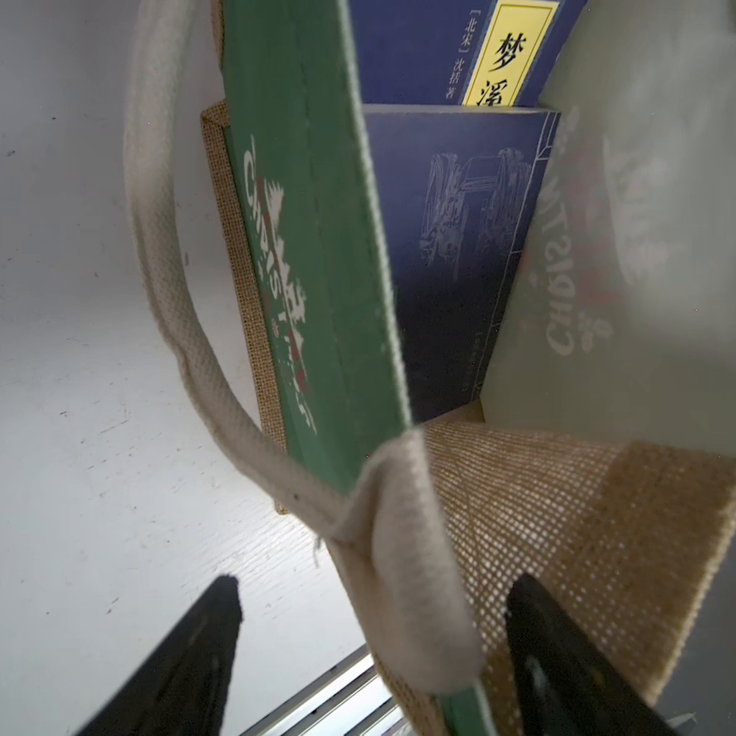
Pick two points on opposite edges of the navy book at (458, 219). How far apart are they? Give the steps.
True size ≈ 18.3 cm
Edge pixels: (455, 407), (461, 108)
Apparent size = √((461 − 455)² + (407 − 108)²) = 299 px
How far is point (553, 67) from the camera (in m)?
0.200
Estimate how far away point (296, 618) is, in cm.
29.1
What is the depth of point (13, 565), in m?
0.238
